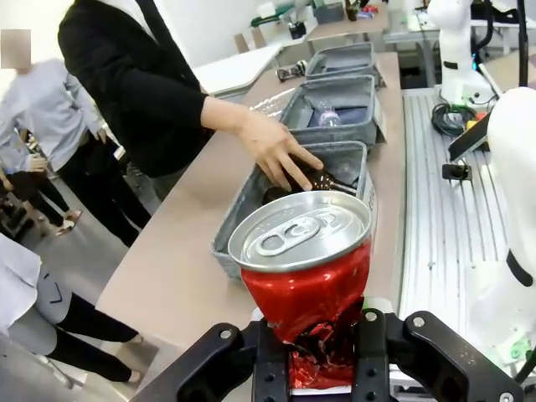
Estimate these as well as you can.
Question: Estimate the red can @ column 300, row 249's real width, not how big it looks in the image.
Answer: Probably around 44 millimetres.

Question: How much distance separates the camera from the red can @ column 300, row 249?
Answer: Depth: 95 millimetres.

